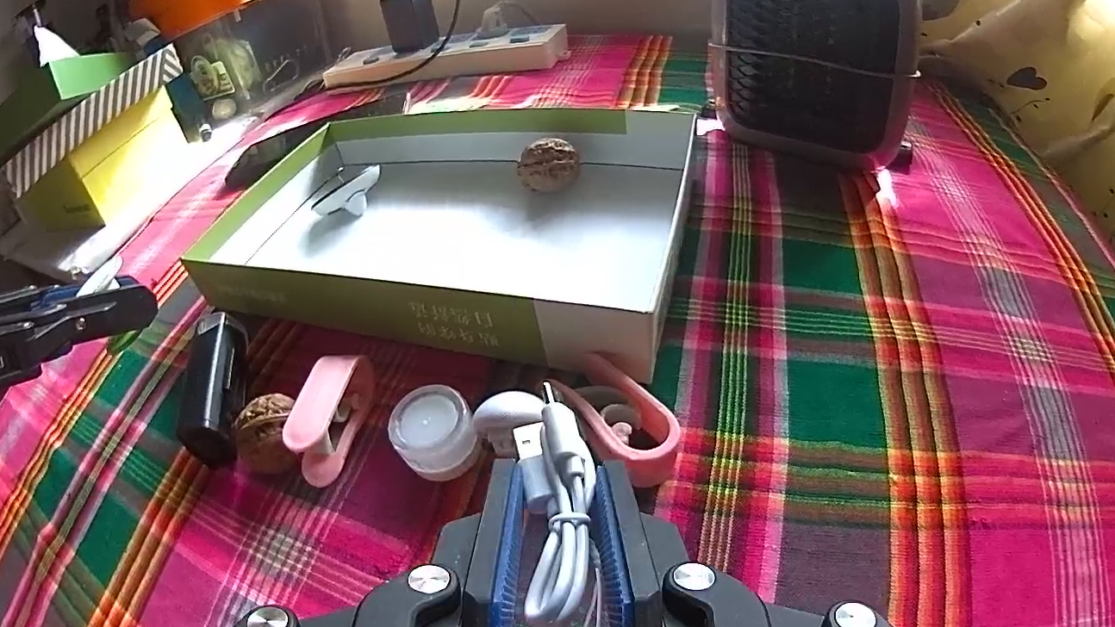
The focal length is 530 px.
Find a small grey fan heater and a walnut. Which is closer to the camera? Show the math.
Small grey fan heater: at (816, 41), depth ≈ 21.9 cm
Walnut: at (549, 162), depth ≈ 25.5 cm
Depths: 21.9 < 25.5
Closer: small grey fan heater
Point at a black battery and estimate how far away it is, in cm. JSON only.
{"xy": [213, 390], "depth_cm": 17.8}
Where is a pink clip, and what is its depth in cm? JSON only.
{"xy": [329, 420], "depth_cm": 16.3}
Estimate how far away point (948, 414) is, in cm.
15.4
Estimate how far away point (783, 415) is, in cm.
16.8
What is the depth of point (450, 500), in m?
0.16
